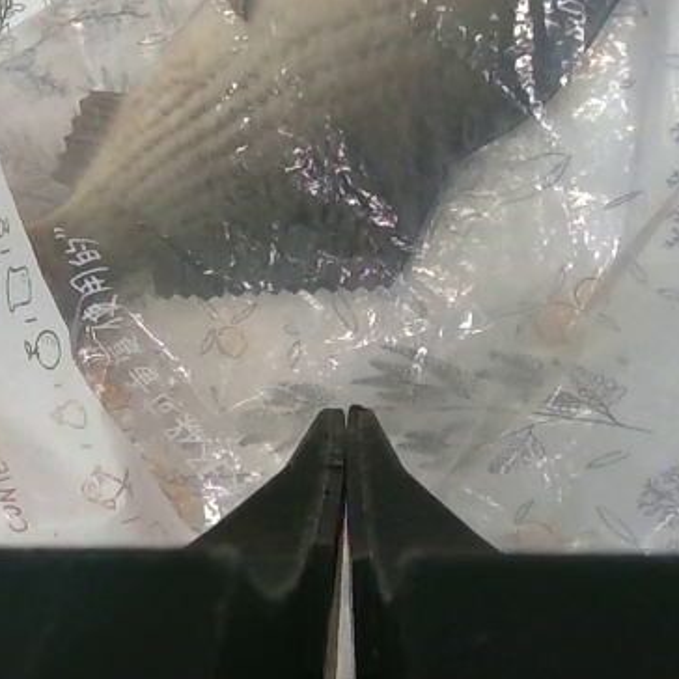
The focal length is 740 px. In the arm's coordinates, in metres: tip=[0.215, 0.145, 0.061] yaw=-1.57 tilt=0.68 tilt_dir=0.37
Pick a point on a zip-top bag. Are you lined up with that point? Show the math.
Zip-top bag: at (651, 250)
Where the gripper would land if lowered straight down: (400, 360)
Gap right in the picture ≈ 0.060 m
Gap up in the picture ≈ 0.032 m
Picture right, in the arm's axes = (cos(yaw), sin(yaw)) = (cos(-1.57), sin(-1.57)) = (0.001, -1.000)
Picture up, in the arm's axes = (-sin(yaw), cos(yaw)) = (1.000, 0.001)
Move = gap right * picture right + gap up * picture up = 0.060 * (0.001, -1.000) + 0.032 * (1.000, 0.001) = (0.032, -0.060) m
Goal = tip + move = (0.215, 0.145) + (0.032, -0.060) = (0.247, 0.085) m
Length of the move = sqrt(0.032^2 + (-0.060)^2) = 0.068 m
Lined up (within 0.02 m)? 0.068 >= 0.02, so no
